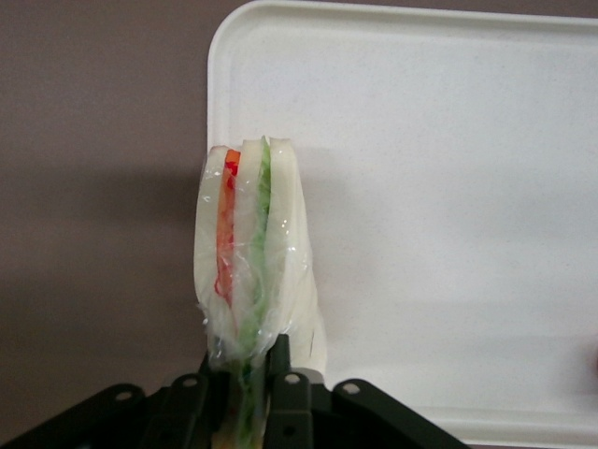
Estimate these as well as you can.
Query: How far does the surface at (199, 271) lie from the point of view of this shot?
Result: 15.0 centimeters
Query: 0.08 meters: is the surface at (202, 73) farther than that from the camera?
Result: yes
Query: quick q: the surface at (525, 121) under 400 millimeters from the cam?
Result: yes
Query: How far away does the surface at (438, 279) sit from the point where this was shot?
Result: 23.7 centimeters
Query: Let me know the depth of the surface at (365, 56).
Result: 20.9 centimeters
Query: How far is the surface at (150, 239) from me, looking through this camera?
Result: 23.2 centimeters
